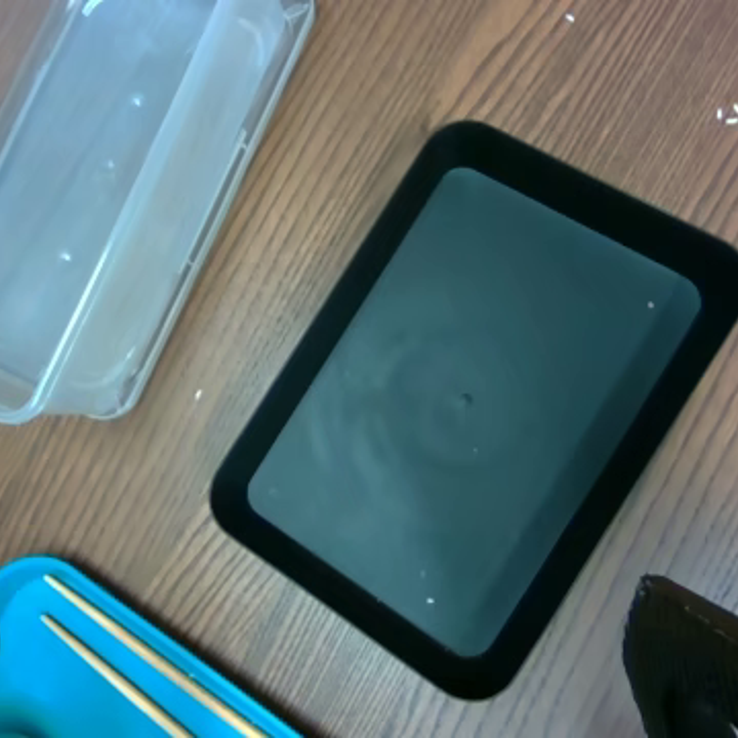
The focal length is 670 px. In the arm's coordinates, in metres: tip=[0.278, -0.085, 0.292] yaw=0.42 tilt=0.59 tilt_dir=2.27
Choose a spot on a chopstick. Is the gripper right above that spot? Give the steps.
Chopstick: at (181, 679)
Going straight down, the gripper lands at: (400, 495)
Gap right in the picture ≈ -0.130 m
Gap up in the picture ≈ -0.110 m
Picture right, in the arm's axes = (cos(yaw), sin(yaw)) = (cos(0.42), sin(0.42)) = (0.913, 0.408)
Picture up, in the arm's axes = (-sin(yaw), cos(yaw)) = (-0.408, 0.913)
Move = gap right × picture right + gap up × picture up = -0.130 × (0.913, 0.408) + (-0.110) × (-0.408, 0.913) = (-0.074, -0.153) m
Target = tip + move = (0.278, -0.085) + (-0.074, -0.153) = (0.204, -0.238) m
Distance to move = √((-0.074)² + (-0.153)²) = 0.170 m
Lined up (within 0.02 m)? 0.170 ≥ 0.02, so no
